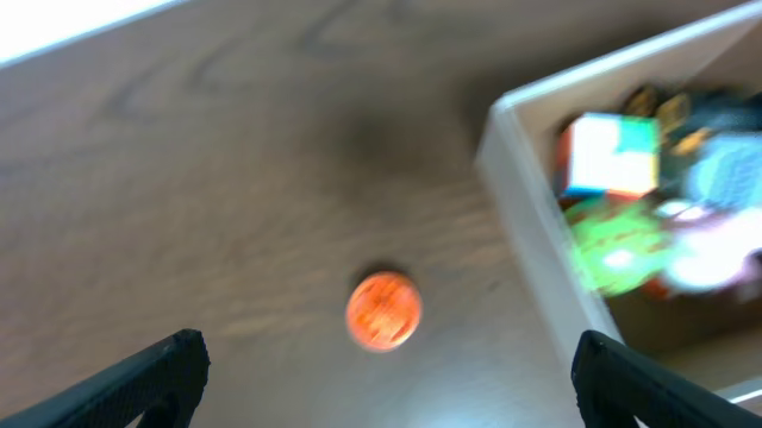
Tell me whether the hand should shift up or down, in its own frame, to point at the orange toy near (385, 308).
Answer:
down
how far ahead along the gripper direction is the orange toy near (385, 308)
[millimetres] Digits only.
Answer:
152
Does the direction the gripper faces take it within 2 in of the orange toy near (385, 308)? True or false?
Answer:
false
